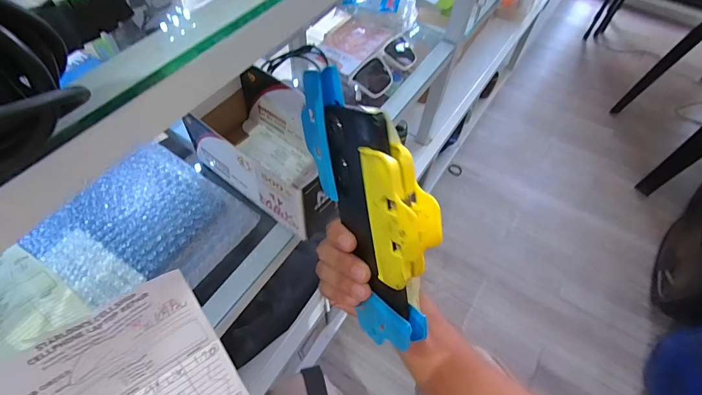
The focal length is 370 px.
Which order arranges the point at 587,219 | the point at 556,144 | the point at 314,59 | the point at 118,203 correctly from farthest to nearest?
the point at 556,144 → the point at 587,219 → the point at 314,59 → the point at 118,203

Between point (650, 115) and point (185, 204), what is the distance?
1.615 meters

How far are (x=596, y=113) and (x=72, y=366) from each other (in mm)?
1536

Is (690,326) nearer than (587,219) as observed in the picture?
Yes

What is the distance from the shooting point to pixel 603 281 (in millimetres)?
948

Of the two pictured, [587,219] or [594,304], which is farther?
[587,219]

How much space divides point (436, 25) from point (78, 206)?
58.2 centimetres

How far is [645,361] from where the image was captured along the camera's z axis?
2.773 feet

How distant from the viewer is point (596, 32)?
4.664 feet

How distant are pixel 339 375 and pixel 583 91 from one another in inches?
51.59

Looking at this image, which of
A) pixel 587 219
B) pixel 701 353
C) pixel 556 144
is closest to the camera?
pixel 701 353

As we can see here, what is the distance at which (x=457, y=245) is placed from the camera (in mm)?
1015

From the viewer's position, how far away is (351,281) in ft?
0.967

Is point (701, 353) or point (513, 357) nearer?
point (701, 353)

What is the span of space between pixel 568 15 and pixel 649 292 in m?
1.224

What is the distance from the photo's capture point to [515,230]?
103.5 cm

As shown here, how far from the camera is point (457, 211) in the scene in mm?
1067

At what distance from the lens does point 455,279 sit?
0.958 metres

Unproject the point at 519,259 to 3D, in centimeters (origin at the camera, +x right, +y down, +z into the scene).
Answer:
(45.2, 16.6, 98.3)

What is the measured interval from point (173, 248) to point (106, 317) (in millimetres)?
160

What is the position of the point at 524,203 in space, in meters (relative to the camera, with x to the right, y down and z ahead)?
(0.516, 0.016, 1.085)

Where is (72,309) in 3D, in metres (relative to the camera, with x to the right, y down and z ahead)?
(-0.250, 0.101, 0.329)

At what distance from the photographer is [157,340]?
24.4cm
